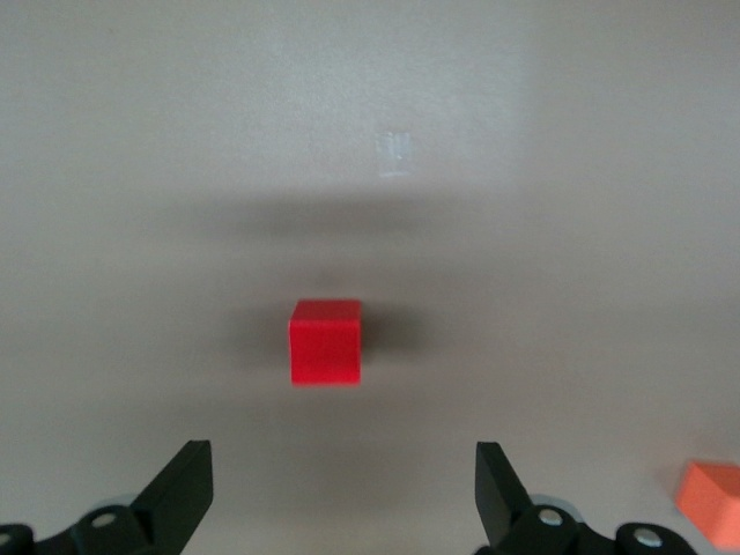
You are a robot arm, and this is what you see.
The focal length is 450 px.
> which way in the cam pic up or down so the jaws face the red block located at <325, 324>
Up.
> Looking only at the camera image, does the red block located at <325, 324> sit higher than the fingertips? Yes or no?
Yes.
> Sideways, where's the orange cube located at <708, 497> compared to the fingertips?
Right: 305 mm.
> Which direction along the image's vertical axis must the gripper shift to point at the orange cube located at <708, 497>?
Down.
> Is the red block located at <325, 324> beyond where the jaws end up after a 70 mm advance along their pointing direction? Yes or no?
Yes.
